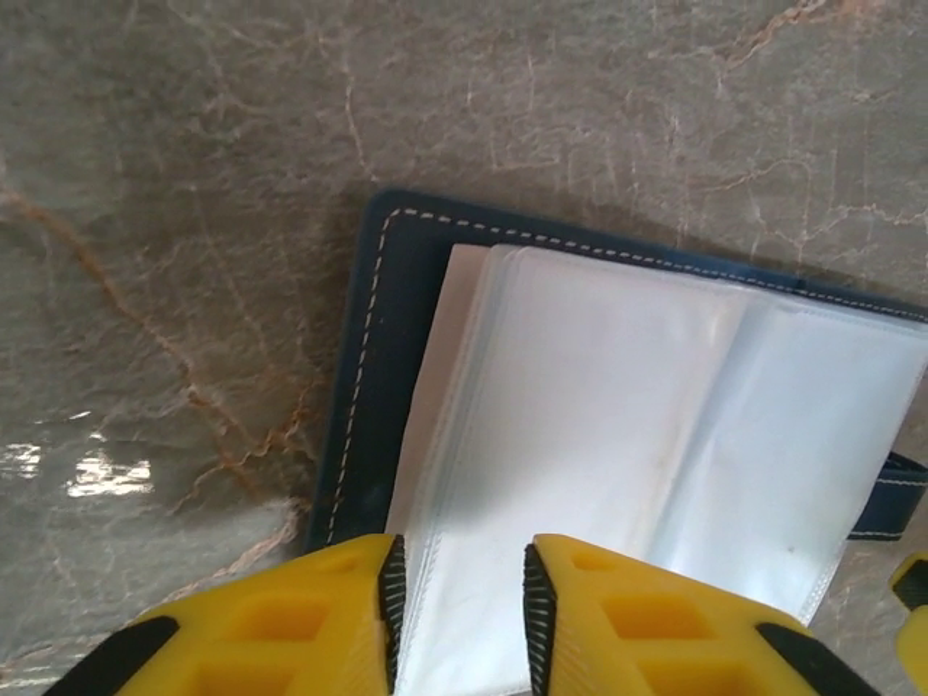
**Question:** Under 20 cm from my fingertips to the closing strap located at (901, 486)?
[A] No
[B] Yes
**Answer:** B

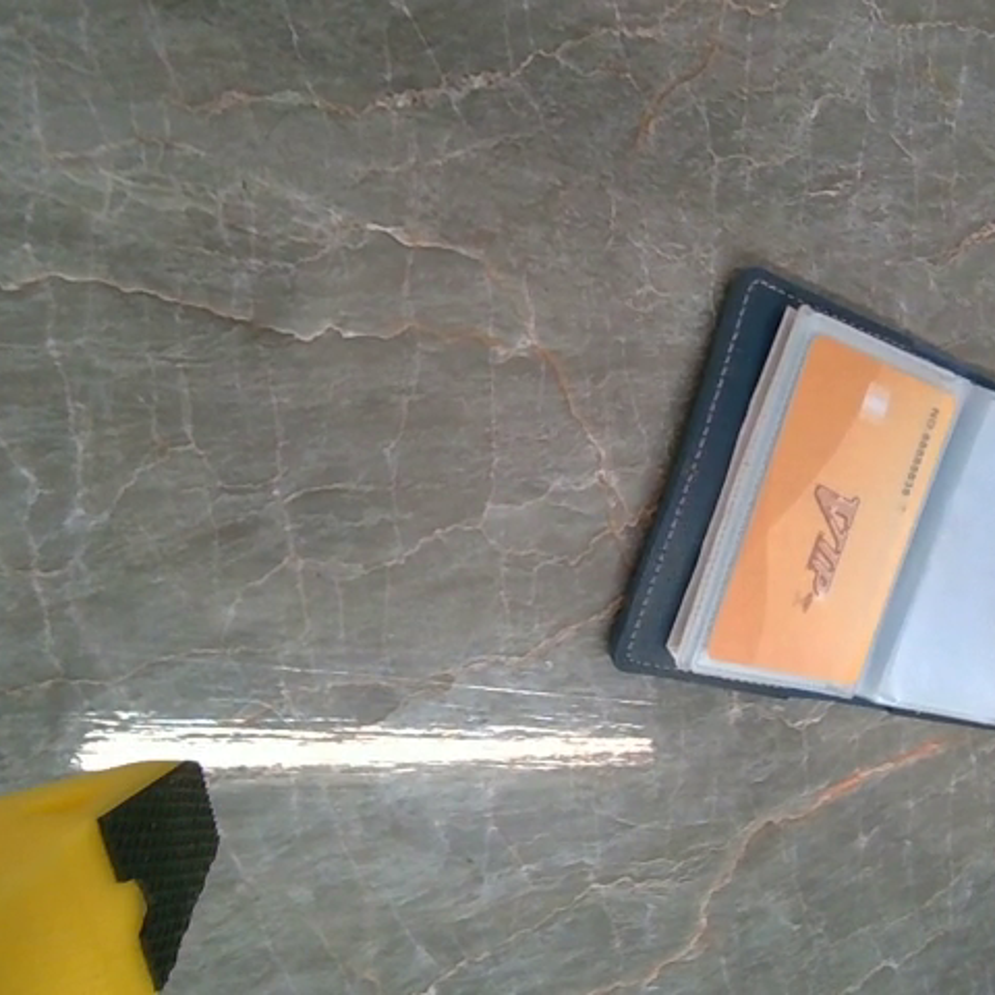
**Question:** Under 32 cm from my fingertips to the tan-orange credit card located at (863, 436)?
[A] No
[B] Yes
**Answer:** B

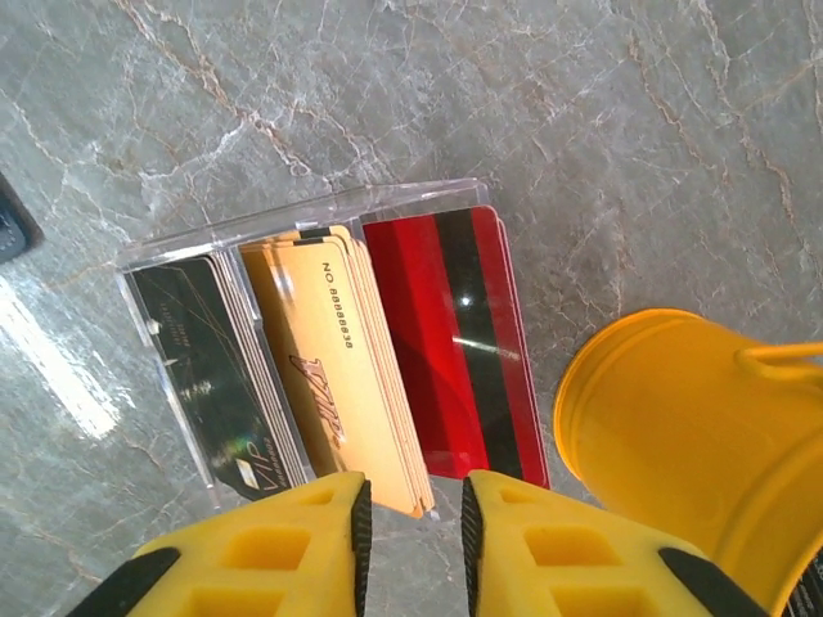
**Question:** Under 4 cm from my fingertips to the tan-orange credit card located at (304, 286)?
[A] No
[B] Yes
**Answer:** A

